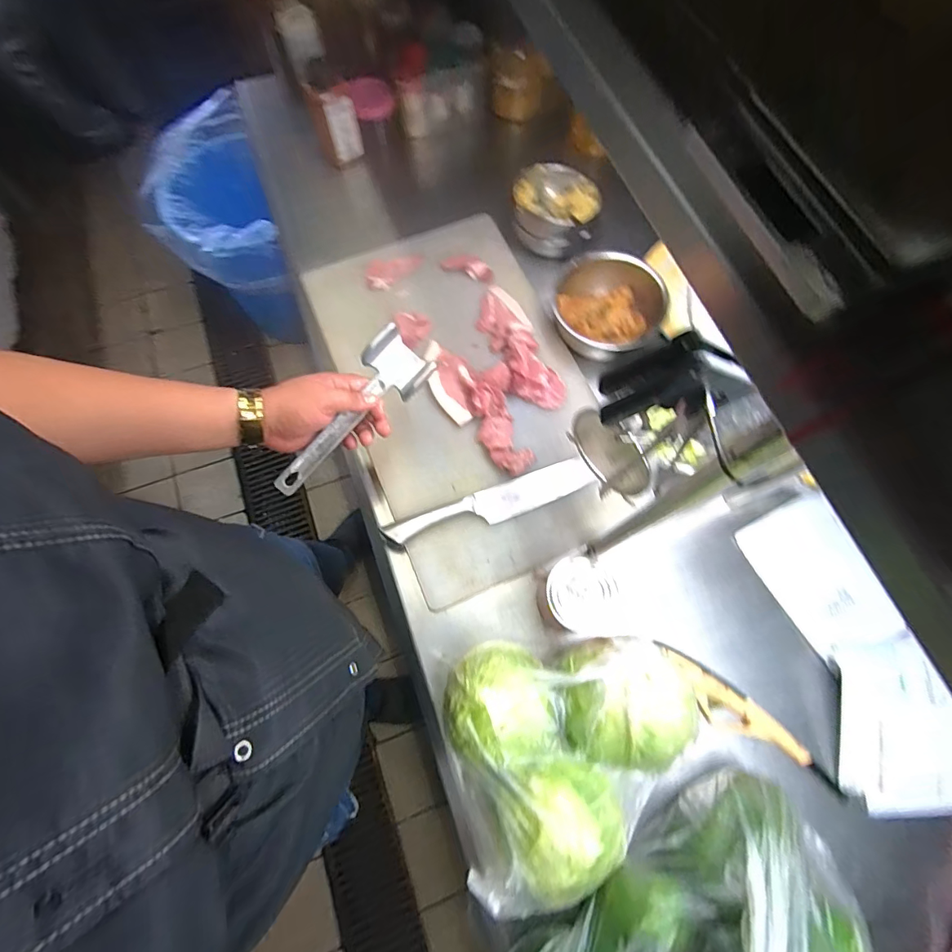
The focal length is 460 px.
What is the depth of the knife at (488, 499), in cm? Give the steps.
Edge pixels: (390, 544), (590, 469)
Actual size across the line of sight ≈ 29.5 cm
Size in the image = √((590 − 390)² + (544 − 469)²) = 214 px
Depth = focal length × actual size ÷ size in the image = 460 × 29.5 ÷ 214 = 63.4 cm
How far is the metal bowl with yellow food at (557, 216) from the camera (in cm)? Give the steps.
Edge pixels: (557, 162), (557, 259)
Actual size across the line of sight ≈ 16.4 cm
Size in the image = 259 − 162 = 97 px
Depth = focal length × actual size ÷ size in the image = 460 × 16.4 ÷ 97 = 77.8 cm
